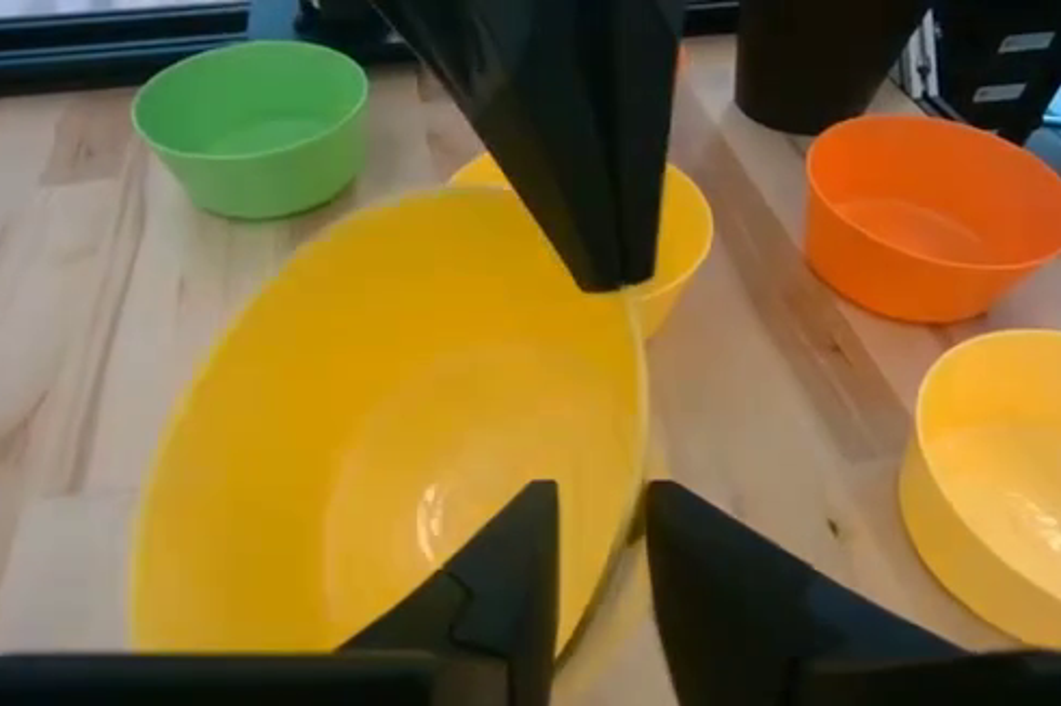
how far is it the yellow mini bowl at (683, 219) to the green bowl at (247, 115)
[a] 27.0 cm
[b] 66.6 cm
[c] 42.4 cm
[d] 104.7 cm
a
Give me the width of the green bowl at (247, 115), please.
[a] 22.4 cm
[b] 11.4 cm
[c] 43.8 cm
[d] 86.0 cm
b
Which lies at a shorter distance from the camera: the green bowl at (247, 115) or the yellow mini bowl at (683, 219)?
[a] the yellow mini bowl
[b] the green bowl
a
